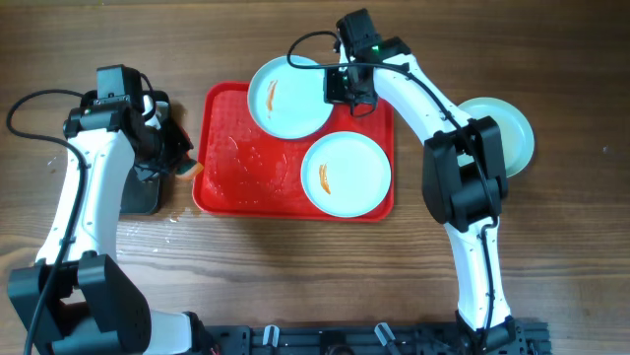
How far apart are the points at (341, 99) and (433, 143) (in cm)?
34.6
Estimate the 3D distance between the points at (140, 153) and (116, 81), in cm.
10.3
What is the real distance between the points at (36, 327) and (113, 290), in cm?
8.3
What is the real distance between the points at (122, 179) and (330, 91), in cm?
44.2
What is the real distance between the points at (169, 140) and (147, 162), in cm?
5.3
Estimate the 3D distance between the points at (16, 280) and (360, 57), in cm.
53.3
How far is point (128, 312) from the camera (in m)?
0.438
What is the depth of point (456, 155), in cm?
54.5
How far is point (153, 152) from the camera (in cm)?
67.0
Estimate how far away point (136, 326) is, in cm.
45.1
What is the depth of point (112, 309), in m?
0.420
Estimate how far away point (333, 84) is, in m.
0.854
